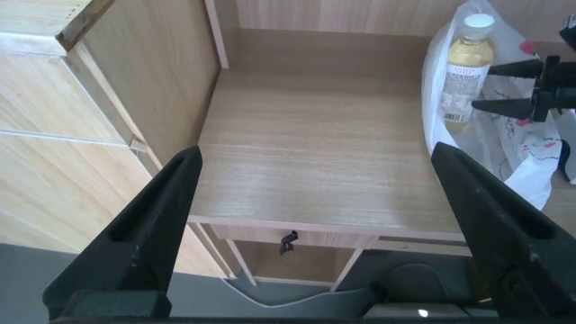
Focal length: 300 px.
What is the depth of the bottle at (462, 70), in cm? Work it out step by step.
Real size: about 5.7 cm
Opposite edges: (448, 65), (484, 79)
Size in the image = sqrt((484 - 448)^2 + (79 - 65)^2) = 39 px
Depth = focal length * real size / size in the image = 300 * 5.7 / 39 = 43.8 cm
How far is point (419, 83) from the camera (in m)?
0.601
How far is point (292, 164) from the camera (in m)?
0.492
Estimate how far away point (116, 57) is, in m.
0.324
